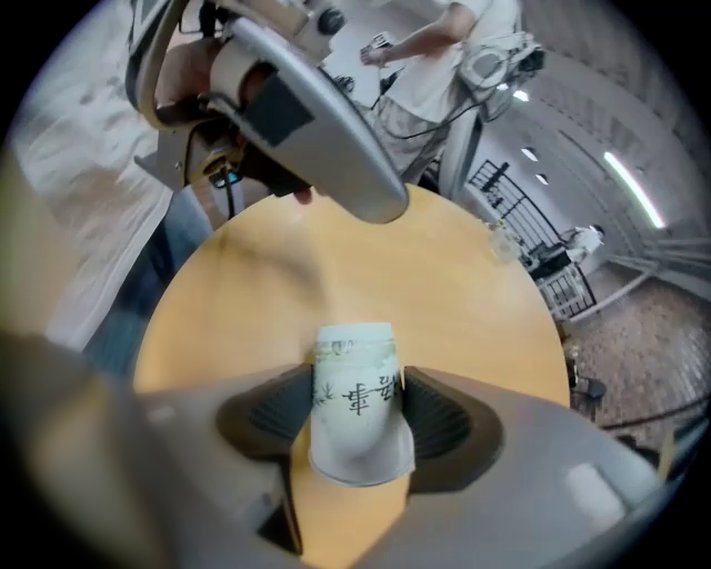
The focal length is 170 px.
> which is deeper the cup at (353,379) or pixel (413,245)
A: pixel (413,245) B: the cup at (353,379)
A
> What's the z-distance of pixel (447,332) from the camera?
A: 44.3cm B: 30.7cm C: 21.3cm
C
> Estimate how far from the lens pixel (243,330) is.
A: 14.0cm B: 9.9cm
A
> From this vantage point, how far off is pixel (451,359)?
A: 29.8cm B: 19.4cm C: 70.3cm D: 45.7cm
B
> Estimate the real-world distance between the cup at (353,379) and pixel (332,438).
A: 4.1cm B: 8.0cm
A
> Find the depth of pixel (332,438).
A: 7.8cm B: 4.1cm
A
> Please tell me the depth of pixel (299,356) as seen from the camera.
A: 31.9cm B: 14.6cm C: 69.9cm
B
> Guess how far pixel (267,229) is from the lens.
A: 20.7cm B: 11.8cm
A
